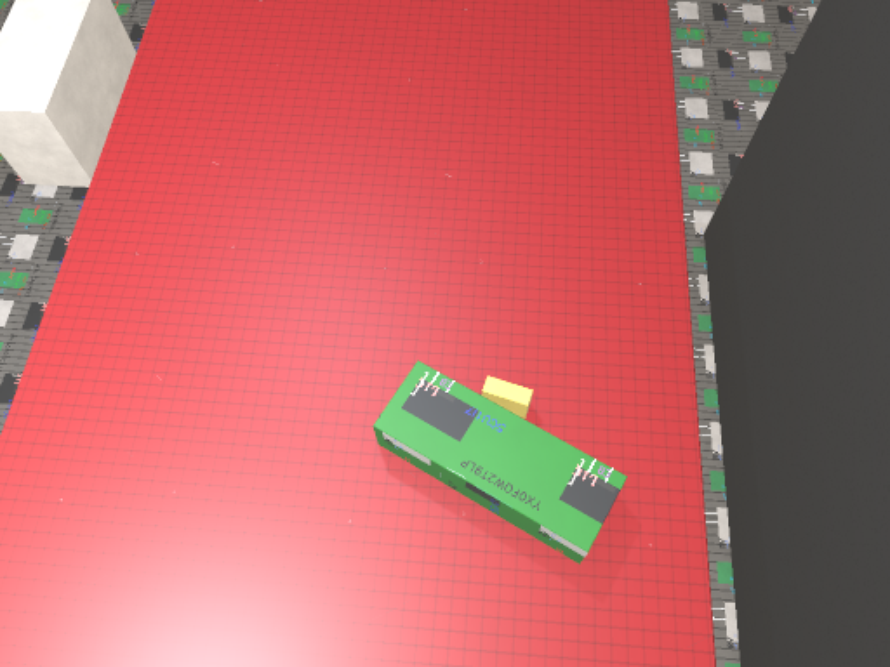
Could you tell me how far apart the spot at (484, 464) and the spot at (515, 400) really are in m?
0.090 meters.
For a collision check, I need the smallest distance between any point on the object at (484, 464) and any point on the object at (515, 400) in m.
0.013 meters.
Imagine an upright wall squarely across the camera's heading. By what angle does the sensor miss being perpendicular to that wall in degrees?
27°.
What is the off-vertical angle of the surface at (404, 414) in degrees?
90°.
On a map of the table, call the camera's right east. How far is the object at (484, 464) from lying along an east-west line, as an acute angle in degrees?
31°.
